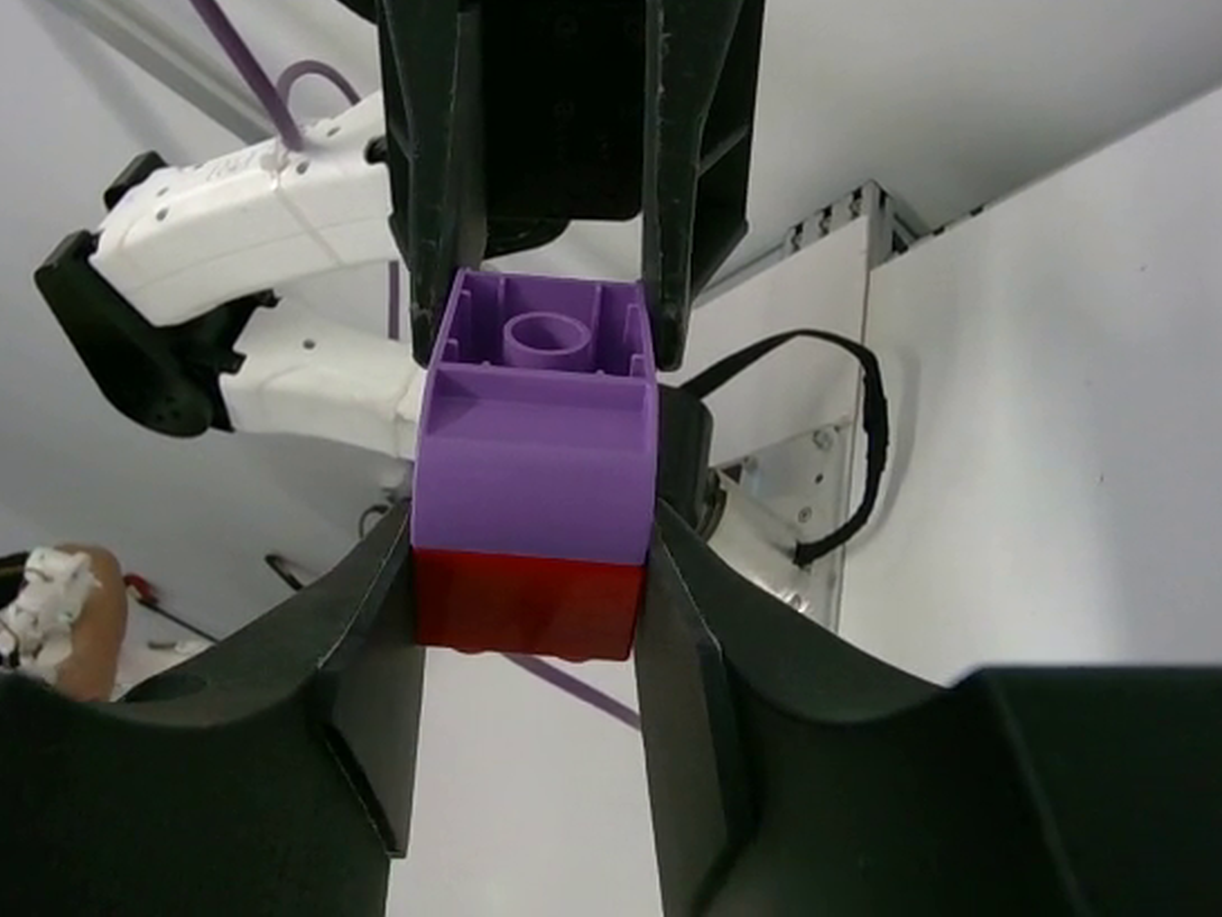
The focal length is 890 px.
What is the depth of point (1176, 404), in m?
0.399
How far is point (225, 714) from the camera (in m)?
0.062
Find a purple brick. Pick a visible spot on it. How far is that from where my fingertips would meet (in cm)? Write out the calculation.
Where the fingertips would meet: pixel (528, 518), depth: about 14.9 cm
Purple brick: pixel (537, 458), depth: about 11.4 cm
Ahead = object depth - fingertip depth = 11.4 - 14.9 = -3.5 cm
Right of the fingertips: about 0.2 cm
Down from the fingertips: about -1.3 cm
Straight-line distance = sqrt(ahead^2 + right^2 + down^2) = sqrt((-3.5)^2 + 0.2^2 + (-1.3)^2) = 3.7 cm
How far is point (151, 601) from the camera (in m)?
2.257
